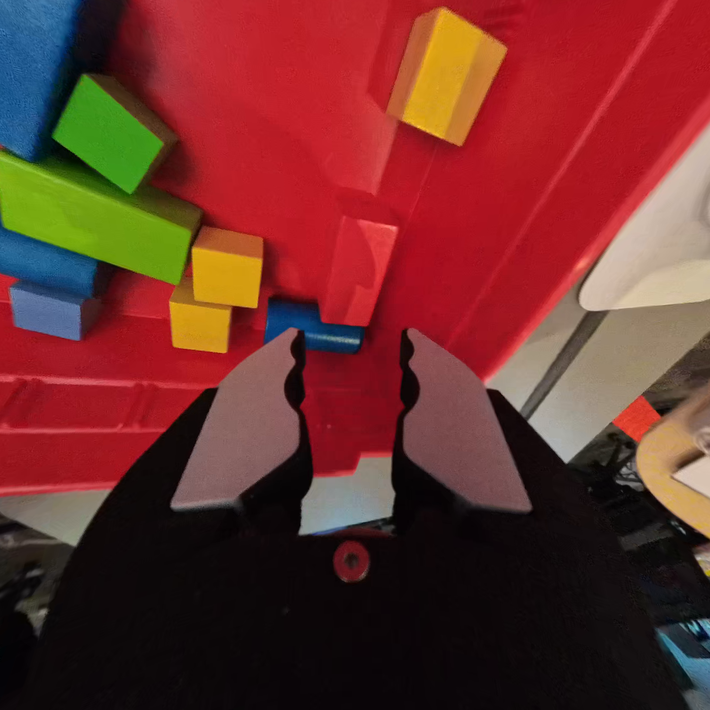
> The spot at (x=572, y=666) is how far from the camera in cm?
3.9 centimetres
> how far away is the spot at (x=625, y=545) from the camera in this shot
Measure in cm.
204.9 centimetres
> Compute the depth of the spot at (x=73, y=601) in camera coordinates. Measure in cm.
4.8 centimetres
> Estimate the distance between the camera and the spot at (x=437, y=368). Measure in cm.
10.1 centimetres
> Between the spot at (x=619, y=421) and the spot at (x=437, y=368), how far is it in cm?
190.1 centimetres
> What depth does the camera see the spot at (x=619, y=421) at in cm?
146.9 centimetres
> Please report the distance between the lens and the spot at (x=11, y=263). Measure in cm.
12.5 centimetres
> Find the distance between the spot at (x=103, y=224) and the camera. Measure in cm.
12.0 centimetres
